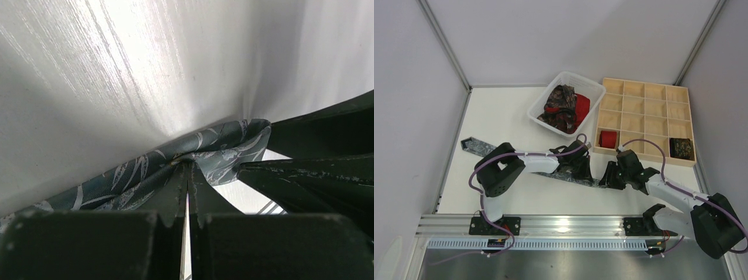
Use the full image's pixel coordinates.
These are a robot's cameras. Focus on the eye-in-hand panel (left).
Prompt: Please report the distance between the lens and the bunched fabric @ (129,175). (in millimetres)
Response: 122

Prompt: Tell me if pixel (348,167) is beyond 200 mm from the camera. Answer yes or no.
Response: No.

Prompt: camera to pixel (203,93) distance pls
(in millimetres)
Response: 137

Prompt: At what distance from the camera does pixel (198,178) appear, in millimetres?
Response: 116

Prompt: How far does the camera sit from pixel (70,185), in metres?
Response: 0.112

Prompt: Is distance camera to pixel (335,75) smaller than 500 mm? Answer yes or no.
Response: Yes.

